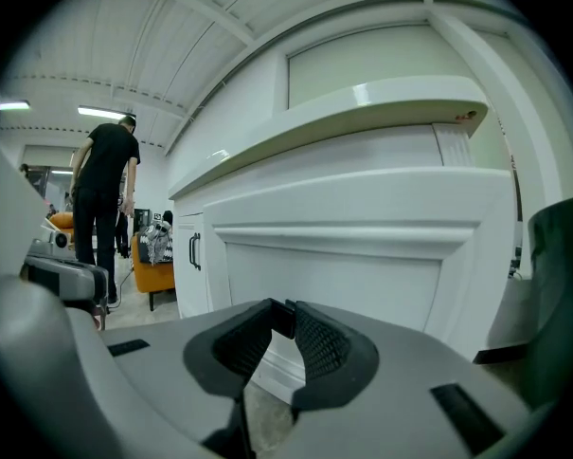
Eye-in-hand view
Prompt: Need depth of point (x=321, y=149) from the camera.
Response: 204mm, roughly.

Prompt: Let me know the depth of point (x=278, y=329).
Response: The camera is 105mm from point (x=278, y=329).

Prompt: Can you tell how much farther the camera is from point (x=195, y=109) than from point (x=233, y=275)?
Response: About 1703mm.

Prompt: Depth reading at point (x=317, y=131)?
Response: Somewhere near 186mm.

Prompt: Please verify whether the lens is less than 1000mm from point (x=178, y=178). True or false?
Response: False.

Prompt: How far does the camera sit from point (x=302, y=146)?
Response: Roughly 223mm from the viewpoint.

